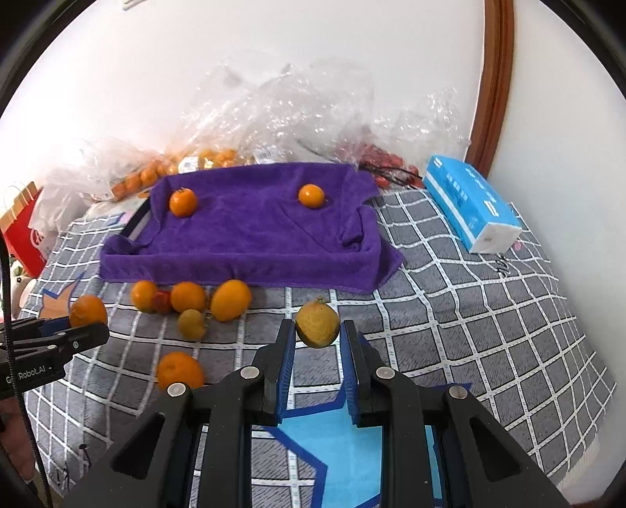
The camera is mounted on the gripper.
In the real scene, the purple-towel tray seen at (x=243, y=238) and the small yellowish fruit seen at (x=317, y=322) are separated by 7.7 in, point to point.
Of the small yellowish fruit seen at (x=317, y=322) and the purple-towel tray seen at (x=243, y=238), the shallower in depth is the small yellowish fruit.
The spot at (x=265, y=414) sits 2.5 in from the camera.
The distance from the camera to the spot at (x=498, y=378) is 6.0 in.
The depth of the spot at (x=128, y=145) is 12.9 in.
The depth of the spot at (x=326, y=271) is 8.6 in.
Along the camera's viewing axis, the spot at (x=459, y=293) is 8.4 in out.
The spot at (x=337, y=111) lies at roughly 11.8 in from the camera.
